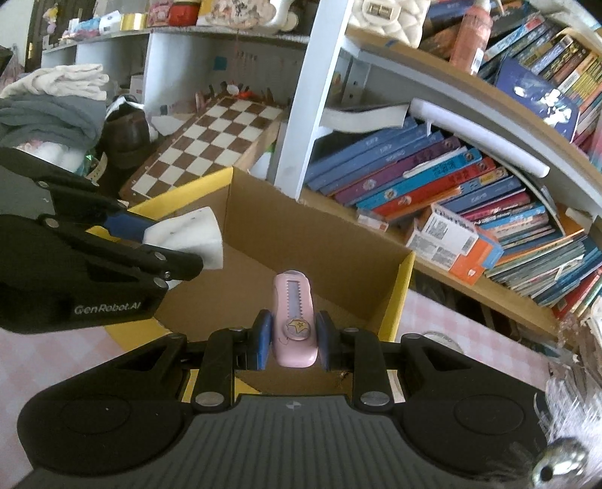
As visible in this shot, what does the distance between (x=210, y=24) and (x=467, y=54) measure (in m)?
0.41

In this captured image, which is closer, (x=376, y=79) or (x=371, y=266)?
(x=371, y=266)

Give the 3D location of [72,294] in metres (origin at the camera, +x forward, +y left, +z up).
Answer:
(0.069, 0.070, -0.014)

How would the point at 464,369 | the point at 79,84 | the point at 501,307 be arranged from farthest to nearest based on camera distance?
the point at 501,307, the point at 79,84, the point at 464,369

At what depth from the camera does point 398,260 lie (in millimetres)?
282

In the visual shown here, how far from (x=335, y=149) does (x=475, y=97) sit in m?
0.27

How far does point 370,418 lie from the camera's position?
0.05 metres

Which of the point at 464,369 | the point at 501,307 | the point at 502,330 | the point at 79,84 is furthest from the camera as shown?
the point at 502,330

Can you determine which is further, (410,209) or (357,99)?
(357,99)

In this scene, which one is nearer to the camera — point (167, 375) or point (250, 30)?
point (167, 375)

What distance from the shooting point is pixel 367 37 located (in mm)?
278

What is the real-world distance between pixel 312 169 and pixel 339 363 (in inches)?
16.97

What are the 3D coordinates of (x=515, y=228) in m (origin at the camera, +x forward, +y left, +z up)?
(0.370, -0.388, 0.037)

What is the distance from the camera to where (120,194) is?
360 mm

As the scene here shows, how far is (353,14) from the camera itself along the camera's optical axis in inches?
10.58

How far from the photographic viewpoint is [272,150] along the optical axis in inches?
19.20

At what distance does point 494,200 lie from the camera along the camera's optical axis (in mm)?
366

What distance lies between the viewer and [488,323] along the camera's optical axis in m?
0.50

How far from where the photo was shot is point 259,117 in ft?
1.41

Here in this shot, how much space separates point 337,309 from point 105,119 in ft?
1.57

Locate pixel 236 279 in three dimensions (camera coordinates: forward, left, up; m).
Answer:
(0.348, 0.069, -0.037)

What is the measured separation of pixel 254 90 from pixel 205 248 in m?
0.63

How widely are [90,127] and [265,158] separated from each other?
0.31 metres
